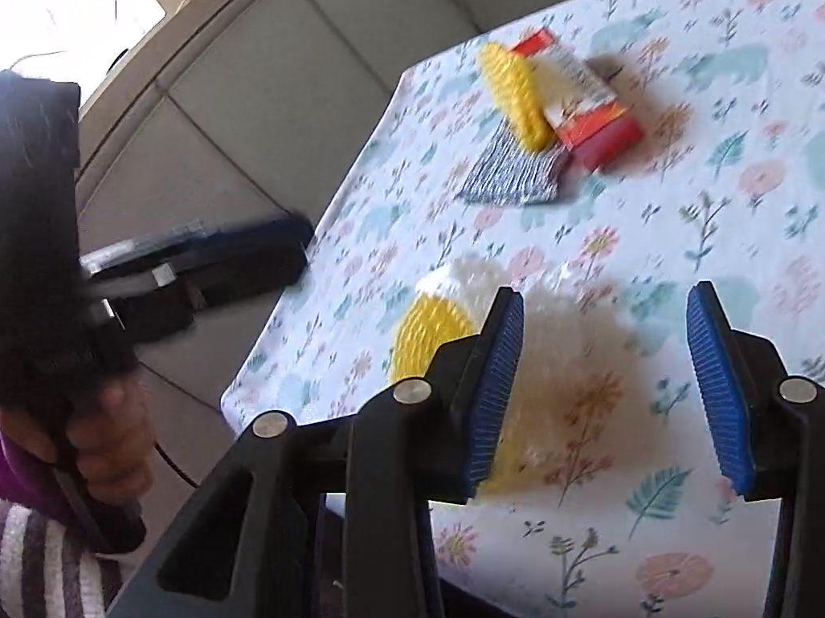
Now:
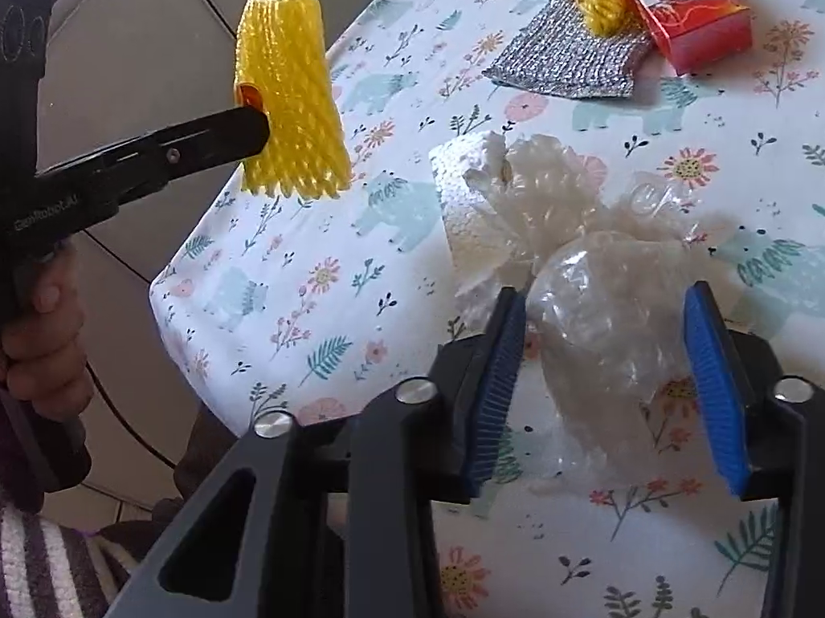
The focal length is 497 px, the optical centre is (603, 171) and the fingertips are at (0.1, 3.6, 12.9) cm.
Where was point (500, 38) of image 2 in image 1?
[467, 164]
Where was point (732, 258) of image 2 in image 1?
[628, 303]
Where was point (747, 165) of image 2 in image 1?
[639, 232]
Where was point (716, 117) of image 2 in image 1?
[618, 199]
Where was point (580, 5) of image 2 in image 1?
[516, 130]
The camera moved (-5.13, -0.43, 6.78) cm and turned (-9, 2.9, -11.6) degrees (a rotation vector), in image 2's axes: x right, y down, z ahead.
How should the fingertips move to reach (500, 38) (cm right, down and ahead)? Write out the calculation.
In image 1: (467, 164)
Lens distortion: small
Corrected for the turn = (467, 164) rotated by (9, -2.9, 11.6) degrees = (449, 54)
Parallax in x = 449 − 500 = -51 px
Pixels from centre = 449 − 603 = -154 px
Depth = (focal length × move right − pixels from centre × move ahead) ÷ parallax = (497 × (-5.13) − (-154) × 6.78) ÷ (-51) = (-2549.61 − (-1044.12)) ÷ (-51) = -1505.49 ÷ (-51) = 29.5 cm
Right of the camera ≈ -6.4 cm
Down from the camera ≈ -8.2 cm
From the fingertips = (right, down, depth) − fingertips = (-6.4, -8.2, 29.5) − (0.1, 3.6, 12.9) = (-6.5, -11.8, 16.6) cm
Is that point where the fingertips would close? no
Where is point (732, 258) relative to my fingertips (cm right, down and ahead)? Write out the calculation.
In image 1: (628, 303)
Lens distortion: small
Corrected for the turn = (628, 303) rotated by (9, -2.9, 11.6) degrees = (584, 222)
Parallax in x = 584 − 732 = -148 px
Pixels from centre = 584 − 603 = -19 px
Depth = (focal length × move right − pixels from centre × move ahead) ÷ parallax = (497 × (-5.13) − (-19) × 6.78) ÷ (-148) = (-2549.61 − (-128.82)) ÷ (-148) = -2420.79 ÷ (-148) = 16.4 cm
Right of the camera ≈ 4.4 cm
Down from the camera ≈ 3.0 cm
From the fingertips = (right, down, depth) − fingertips = (4.4, 3.0, 16.4) − (0.1, 3.6, 12.9) = (4.3, -0.6, 3.5) cm
Is that point where the fingertips would close? no
